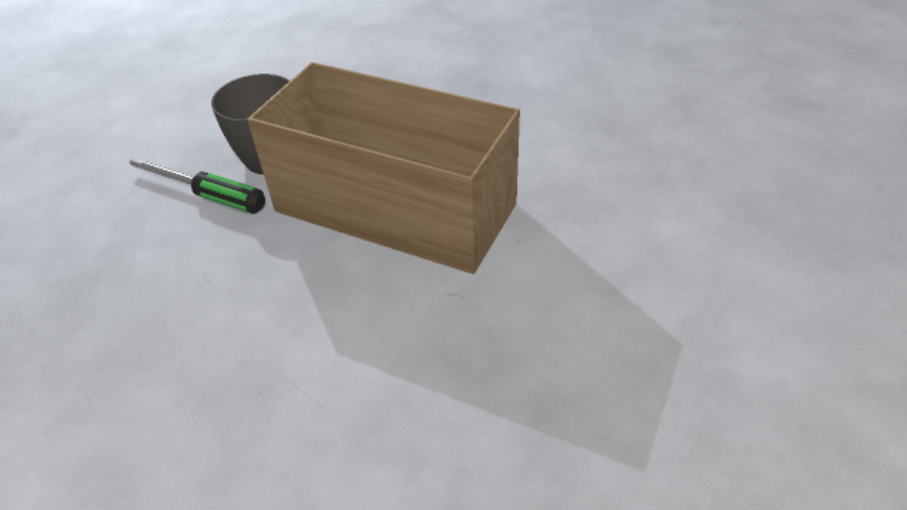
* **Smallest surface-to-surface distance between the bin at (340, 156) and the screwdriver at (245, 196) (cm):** 0.6
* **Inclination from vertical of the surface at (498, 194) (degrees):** 0
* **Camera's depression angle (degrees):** 46
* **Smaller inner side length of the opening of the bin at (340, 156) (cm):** 6.0
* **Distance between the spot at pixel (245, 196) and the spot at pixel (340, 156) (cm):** 8.2
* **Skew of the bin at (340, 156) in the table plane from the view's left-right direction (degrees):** 25
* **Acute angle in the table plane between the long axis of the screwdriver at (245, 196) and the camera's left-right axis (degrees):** 26
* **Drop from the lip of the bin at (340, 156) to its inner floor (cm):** 6.6
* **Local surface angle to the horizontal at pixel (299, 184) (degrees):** 90
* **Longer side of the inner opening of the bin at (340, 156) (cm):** 13.0
